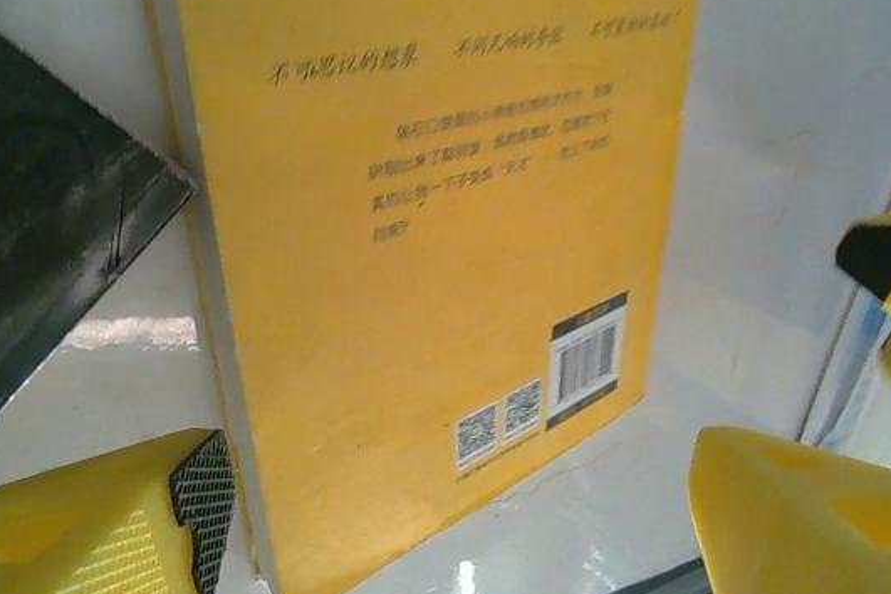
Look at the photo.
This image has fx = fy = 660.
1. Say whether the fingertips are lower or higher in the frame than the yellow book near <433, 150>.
lower
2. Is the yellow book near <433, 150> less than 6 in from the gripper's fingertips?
yes
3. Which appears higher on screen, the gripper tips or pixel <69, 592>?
the gripper tips
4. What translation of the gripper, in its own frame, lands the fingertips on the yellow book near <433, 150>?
left: 0.2 in; up: 0.9 in; forward: 2.6 in
